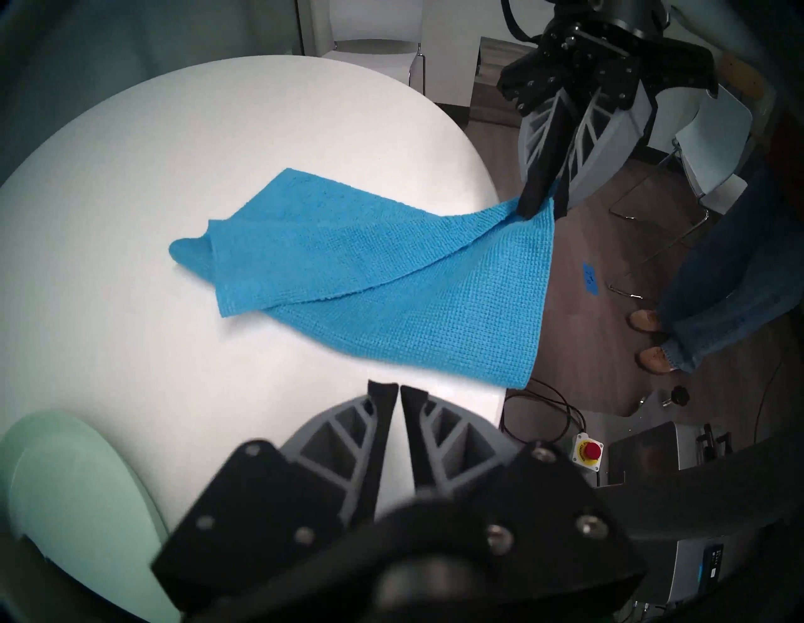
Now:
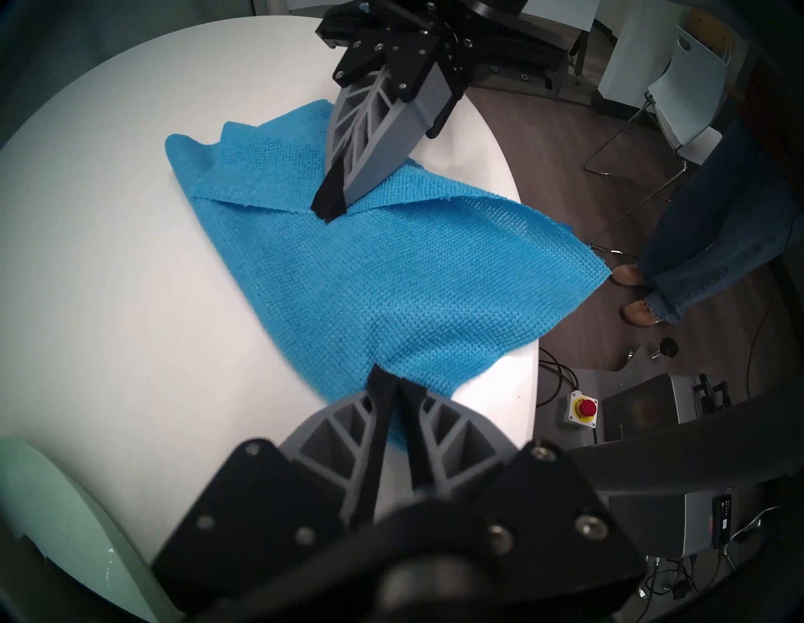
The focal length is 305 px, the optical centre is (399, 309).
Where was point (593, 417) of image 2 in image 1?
[597, 461]
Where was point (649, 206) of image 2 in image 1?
[673, 252]
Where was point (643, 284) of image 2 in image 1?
[660, 330]
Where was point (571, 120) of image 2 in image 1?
hidden
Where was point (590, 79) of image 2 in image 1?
hidden
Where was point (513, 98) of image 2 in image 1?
hidden
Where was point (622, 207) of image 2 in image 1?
[645, 252]
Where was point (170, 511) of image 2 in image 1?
[193, 481]
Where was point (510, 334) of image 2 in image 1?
[482, 370]
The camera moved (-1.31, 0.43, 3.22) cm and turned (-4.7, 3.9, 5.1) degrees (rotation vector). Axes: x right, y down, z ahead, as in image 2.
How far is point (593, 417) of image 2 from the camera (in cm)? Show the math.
Match in image 1: (597, 461)
Lens distortion: too large to triangulate
Depth ≈ 67.7 cm
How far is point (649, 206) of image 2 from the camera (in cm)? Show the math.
Match in image 1: (673, 252)
Lens distortion: too large to triangulate
Depth ≈ 130.1 cm
